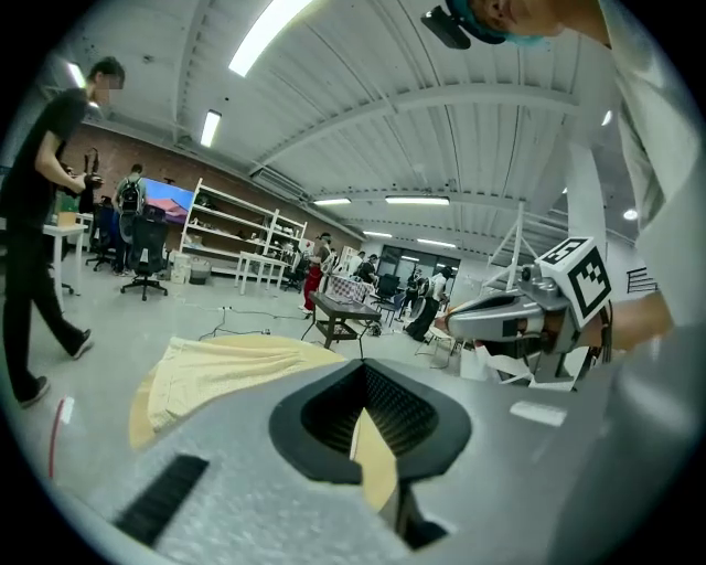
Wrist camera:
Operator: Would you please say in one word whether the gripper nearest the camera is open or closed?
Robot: Open
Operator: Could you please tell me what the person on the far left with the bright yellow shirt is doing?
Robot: The shirt is black; they're walking.
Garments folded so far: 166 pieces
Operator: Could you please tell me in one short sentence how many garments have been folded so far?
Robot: So far, 166 pieces have been folded.
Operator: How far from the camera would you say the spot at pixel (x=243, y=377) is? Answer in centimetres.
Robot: About 31 cm.
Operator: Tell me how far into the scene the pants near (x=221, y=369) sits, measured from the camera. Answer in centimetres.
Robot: About 30 cm.
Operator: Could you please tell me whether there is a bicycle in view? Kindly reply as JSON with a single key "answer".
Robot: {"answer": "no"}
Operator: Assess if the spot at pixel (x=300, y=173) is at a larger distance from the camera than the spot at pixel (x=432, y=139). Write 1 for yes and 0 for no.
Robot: 1
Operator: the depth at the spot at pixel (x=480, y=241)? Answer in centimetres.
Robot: About 396 cm.
